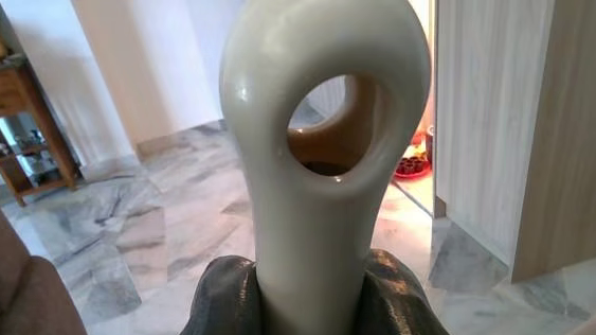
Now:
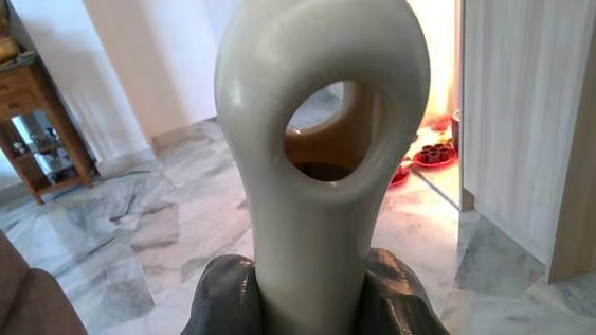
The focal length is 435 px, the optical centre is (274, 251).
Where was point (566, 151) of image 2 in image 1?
[526, 161]
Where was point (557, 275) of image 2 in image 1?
[519, 275]
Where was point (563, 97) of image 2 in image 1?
[523, 114]
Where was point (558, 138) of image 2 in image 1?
[519, 150]
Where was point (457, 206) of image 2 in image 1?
[431, 213]
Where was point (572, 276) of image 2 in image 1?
[532, 276]
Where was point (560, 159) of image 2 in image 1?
[521, 169]
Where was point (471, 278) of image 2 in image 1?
[443, 278]
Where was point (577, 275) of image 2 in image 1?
[536, 275]
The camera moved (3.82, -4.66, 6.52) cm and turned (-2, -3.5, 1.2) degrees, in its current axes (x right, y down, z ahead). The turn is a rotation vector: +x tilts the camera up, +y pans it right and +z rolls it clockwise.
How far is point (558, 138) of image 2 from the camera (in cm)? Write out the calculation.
In image 1: (519, 150)
Lens distortion: small
With the camera's turn undone = (519, 150) rotated by (2, 3.5, -1.2) degrees = (555, 124)
Disparity in y = 124 - 138 = -14 px
Pixels from centre = 124 - 251 = -127 px
Depth = (focal length × move down - pixels from centre × move ahead) / disparity = (435 × (-4.66) - (-127) × 6.52) / (-14) = (-2027.1 - (-828.04)) / (-14) = -1199.06 / (-14) = 85.6 cm
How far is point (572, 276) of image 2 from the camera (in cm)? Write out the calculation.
In image 1: (532, 276)
Lens distortion: small
With the camera's turn undone = (532, 276) rotated by (2, 3.5, -1.2) degrees = (569, 256)
Disparity in y = 256 - 276 = -20 px
Pixels from centre = 256 - 251 = 5 px
Depth = (focal length × move down - pixels from centre × move ahead) / disparity = (435 × (-4.66) - 5 × 6.52) / (-20) = (-2027.1 - 32.6) / (-20) = -2059.7 / (-20) = 103.0 cm
